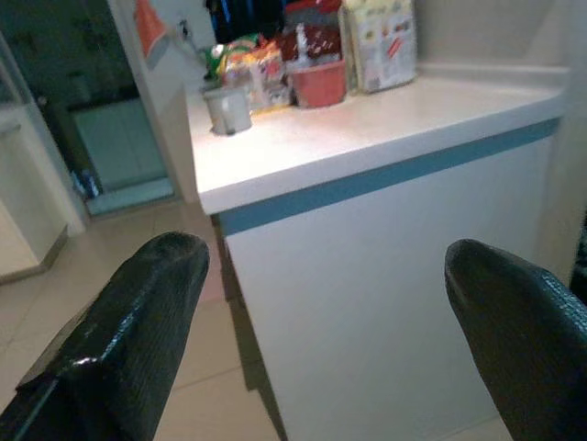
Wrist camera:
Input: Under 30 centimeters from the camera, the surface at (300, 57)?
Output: no
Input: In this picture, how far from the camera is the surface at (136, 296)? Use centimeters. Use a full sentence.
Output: The surface at (136, 296) is at a depth of 6.8 centimeters.
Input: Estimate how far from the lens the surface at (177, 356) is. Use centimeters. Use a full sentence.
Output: Along the camera's viewing axis, the surface at (177, 356) is 8.5 centimeters out.
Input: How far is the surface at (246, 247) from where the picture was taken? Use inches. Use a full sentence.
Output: The camera is separated from the surface at (246, 247) by 19.3 inches.
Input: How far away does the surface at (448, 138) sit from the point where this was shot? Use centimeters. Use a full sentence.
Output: Looking through the camera, the surface at (448, 138) is about 50.4 centimeters away.
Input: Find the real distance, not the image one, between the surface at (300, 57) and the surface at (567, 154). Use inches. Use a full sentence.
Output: The segment joining the surface at (300, 57) and the surface at (567, 154) has a length of 20.5 inches.
